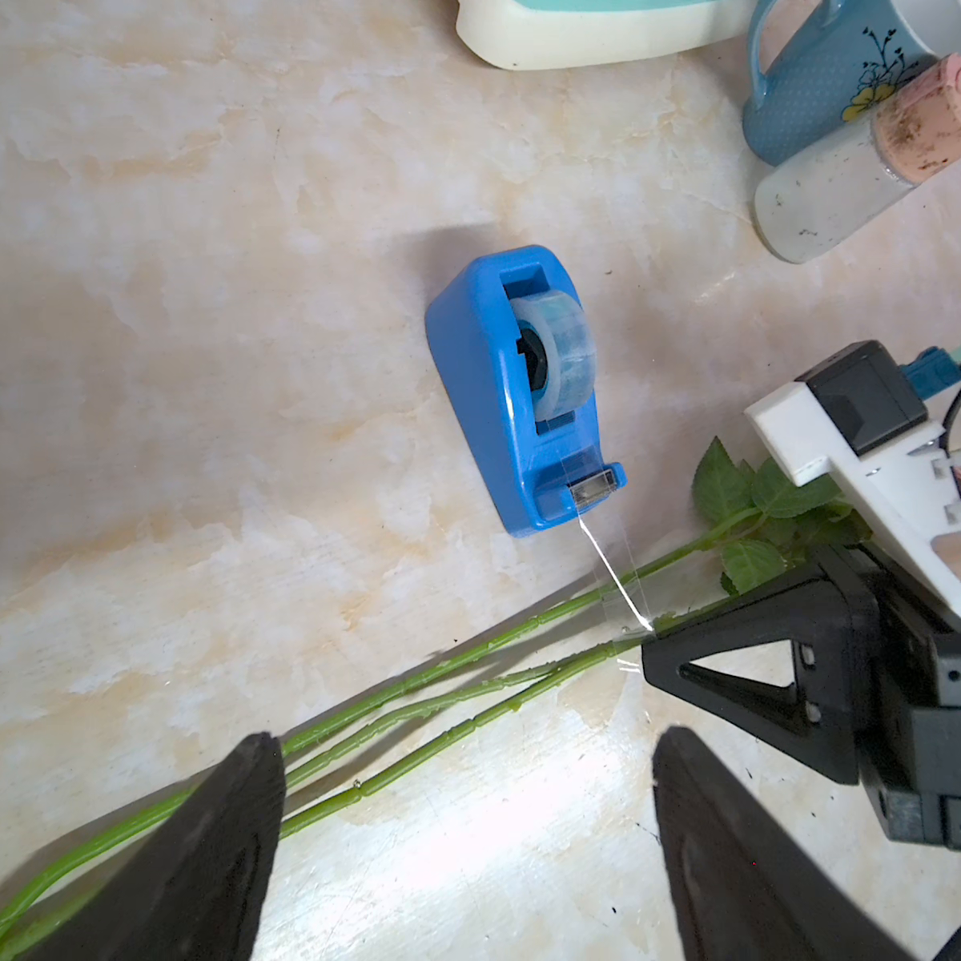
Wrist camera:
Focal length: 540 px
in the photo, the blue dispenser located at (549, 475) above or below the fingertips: Above
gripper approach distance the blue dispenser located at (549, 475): 15.3 centimeters
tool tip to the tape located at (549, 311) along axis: 16.1 centimeters
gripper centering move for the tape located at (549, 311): 3.6 centimeters right, then 3.9 centimeters up
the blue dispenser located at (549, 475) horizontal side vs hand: Right
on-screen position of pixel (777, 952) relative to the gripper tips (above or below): Below
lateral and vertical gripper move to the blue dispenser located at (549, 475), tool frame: 3.9 centimeters right, then 2.8 centimeters down
